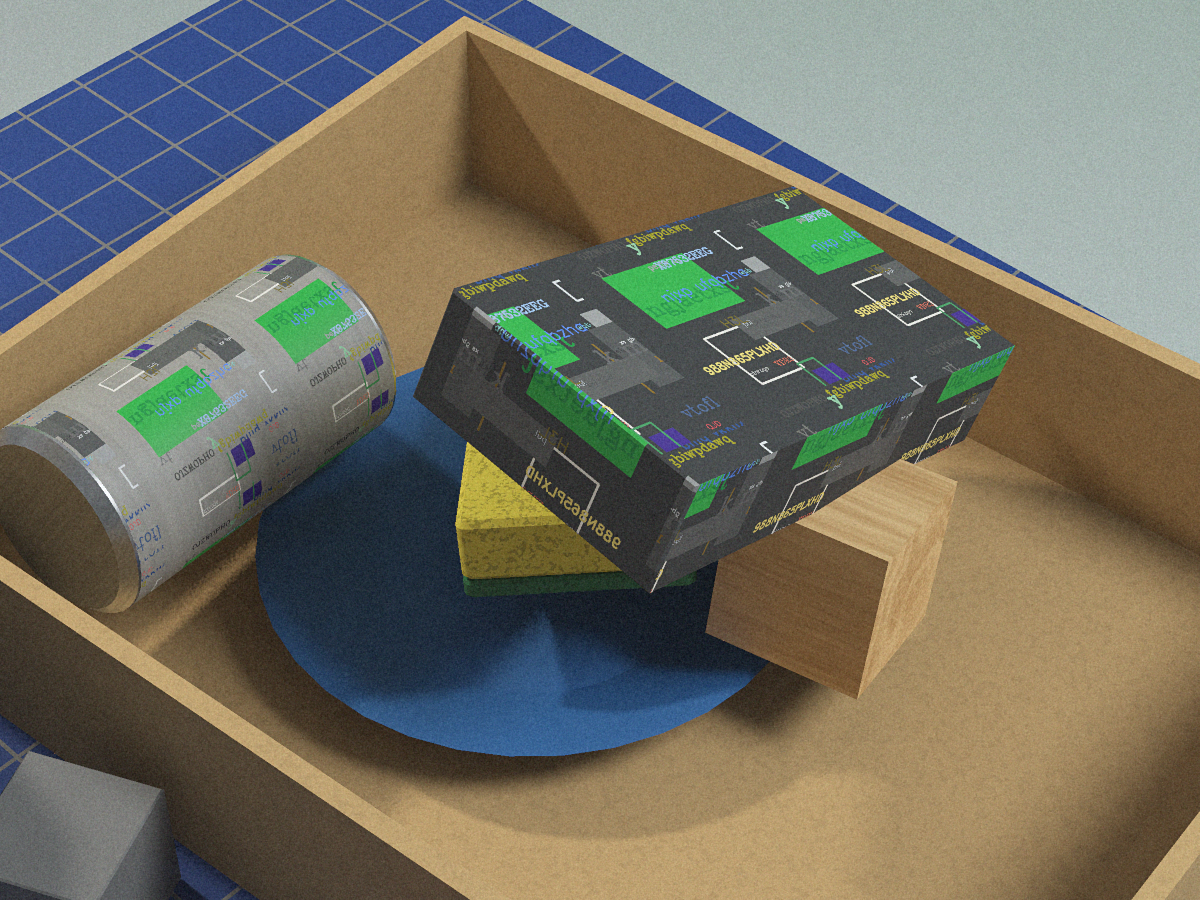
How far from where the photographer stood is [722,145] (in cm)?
86.5

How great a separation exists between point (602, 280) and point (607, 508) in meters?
0.081

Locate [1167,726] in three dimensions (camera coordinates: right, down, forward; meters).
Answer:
(0.177, 0.086, 0.772)

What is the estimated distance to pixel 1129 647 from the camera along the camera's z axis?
2.610 ft

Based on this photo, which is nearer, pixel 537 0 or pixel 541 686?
pixel 541 686

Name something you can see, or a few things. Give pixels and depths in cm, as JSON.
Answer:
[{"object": "can", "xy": [193, 431], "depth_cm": 74.4}]

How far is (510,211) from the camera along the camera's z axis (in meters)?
0.953

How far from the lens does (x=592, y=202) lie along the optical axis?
0.924m

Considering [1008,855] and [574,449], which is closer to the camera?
[574,449]

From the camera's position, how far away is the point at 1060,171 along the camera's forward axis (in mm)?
2315

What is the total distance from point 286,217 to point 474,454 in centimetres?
14.7

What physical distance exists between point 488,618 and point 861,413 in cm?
15.8

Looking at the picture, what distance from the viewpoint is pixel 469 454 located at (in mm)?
780

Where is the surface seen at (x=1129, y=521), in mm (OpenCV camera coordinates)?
(179, 24, 836)

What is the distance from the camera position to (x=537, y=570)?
75.3 cm

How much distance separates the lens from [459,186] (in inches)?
37.73

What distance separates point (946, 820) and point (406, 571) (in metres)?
0.195

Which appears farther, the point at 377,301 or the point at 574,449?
the point at 377,301
